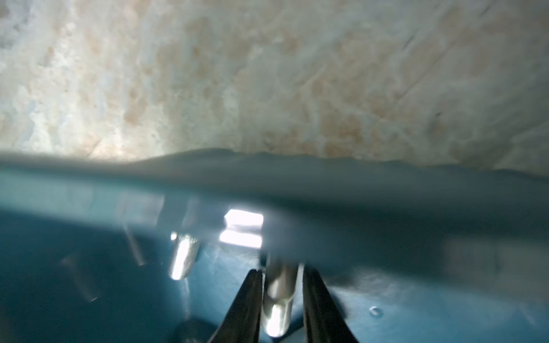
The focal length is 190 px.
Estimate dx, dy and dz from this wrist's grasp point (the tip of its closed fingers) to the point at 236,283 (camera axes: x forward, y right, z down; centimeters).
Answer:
(1.1, -2.4, 0.8)

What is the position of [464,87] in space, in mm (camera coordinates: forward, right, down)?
(63, 61, -25)

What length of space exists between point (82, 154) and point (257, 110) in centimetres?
9.2

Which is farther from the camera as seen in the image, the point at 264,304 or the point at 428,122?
the point at 264,304

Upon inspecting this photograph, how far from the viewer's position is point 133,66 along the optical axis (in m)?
0.078

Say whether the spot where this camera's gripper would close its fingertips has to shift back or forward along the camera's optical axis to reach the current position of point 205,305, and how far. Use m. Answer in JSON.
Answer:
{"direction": "forward", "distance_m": 0.021}

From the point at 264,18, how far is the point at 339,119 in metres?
0.042

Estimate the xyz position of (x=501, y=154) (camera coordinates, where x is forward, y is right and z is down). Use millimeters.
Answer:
(68, 78, -5)

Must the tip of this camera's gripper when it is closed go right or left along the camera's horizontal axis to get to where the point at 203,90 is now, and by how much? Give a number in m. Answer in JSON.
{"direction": "left", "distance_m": 0.031}

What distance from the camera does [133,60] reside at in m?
0.078

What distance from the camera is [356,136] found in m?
0.075

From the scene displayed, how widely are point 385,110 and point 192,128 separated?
0.076 meters

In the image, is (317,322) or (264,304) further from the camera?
(264,304)

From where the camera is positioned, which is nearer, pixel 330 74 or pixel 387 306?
pixel 330 74

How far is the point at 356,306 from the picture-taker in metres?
0.095

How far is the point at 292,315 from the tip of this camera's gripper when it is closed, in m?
0.025

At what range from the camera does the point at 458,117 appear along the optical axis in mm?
67

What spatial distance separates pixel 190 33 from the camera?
7.1cm

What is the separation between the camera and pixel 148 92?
81mm

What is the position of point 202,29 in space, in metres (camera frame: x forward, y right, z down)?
(0.070, -0.028, -0.048)

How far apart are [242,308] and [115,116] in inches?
3.67

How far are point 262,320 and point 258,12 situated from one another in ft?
0.393

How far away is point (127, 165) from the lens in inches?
3.65

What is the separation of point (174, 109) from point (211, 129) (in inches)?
0.69

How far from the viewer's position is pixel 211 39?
2.79 inches
